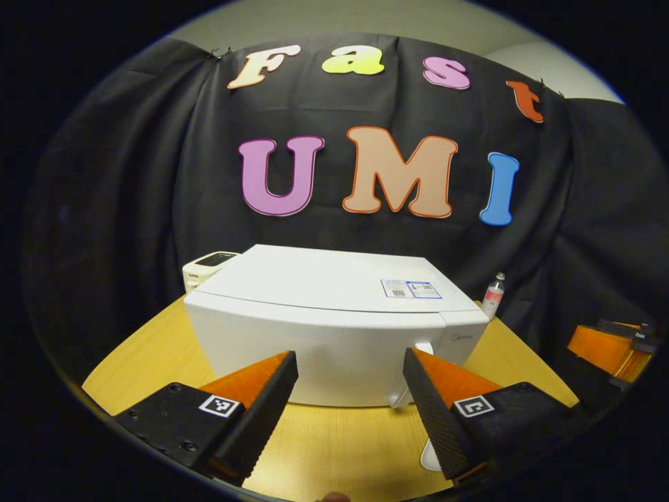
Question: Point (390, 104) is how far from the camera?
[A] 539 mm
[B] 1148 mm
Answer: [A] 539 mm

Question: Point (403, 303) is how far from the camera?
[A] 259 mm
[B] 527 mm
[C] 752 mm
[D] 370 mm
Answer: [A] 259 mm

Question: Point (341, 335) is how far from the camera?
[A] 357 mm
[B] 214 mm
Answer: [B] 214 mm

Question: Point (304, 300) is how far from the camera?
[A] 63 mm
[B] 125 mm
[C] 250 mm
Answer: [C] 250 mm

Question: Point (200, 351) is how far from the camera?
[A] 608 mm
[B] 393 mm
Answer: [B] 393 mm

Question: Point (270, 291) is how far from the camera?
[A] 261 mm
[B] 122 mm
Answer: [A] 261 mm

